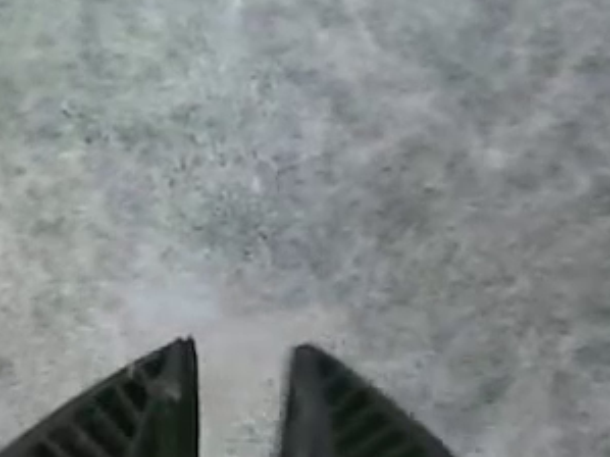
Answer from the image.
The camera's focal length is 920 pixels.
pixel <347, 392> z-depth: 12 cm
pixel <349, 119> to pixel <82, 219> straight line: 5 cm
pixel <94, 174> observed depth: 17 cm
pixel <317, 113> depth from viewpoint: 17 cm
camera-to-pixel <349, 119> distance: 18 cm
estimated depth of pixel <70, 70>: 17 cm
pixel <423, 82> depth value: 18 cm
